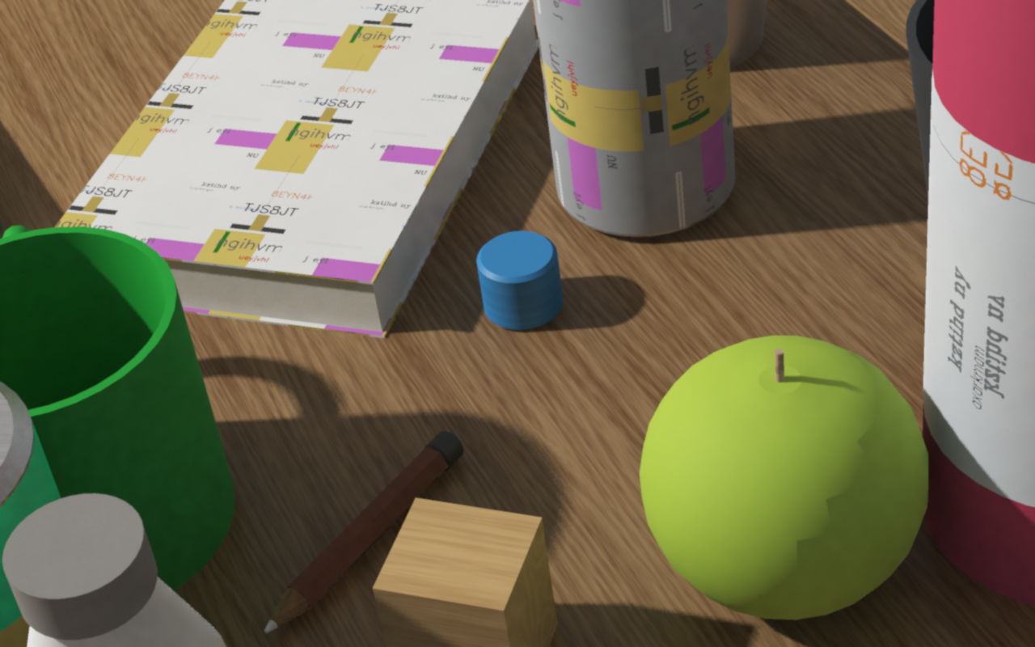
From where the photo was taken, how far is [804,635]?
0.576m

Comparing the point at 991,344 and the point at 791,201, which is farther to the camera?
the point at 791,201

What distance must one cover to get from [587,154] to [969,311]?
20.7 cm

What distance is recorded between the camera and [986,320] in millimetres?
520

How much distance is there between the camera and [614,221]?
0.715 m

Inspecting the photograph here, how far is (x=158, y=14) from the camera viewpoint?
0.878 meters

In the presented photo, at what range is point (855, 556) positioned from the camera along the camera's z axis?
1.773 ft

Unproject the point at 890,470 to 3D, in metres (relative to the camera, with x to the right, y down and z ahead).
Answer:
(0.101, 0.040, 0.541)

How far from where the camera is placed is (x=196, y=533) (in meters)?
0.615

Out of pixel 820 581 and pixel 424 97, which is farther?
pixel 424 97

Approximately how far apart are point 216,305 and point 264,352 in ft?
0.099

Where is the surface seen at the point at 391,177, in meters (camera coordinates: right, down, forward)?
(-0.045, -0.053, 0.724)

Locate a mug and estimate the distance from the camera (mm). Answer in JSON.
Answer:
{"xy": [133, 416], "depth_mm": 573}

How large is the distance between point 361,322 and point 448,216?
0.067 metres

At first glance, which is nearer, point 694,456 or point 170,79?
point 694,456

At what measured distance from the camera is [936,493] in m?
0.585

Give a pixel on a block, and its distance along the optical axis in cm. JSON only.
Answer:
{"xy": [466, 580], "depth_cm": 54.6}

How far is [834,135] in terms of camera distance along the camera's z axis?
756 mm

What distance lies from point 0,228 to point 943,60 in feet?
1.341
